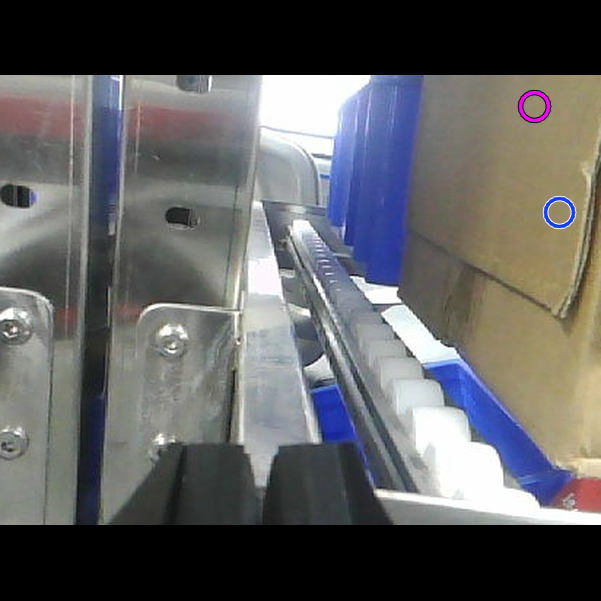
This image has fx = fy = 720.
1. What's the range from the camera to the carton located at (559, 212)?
28.5 cm
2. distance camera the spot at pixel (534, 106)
31.6 cm
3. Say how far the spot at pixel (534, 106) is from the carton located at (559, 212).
5.8 cm
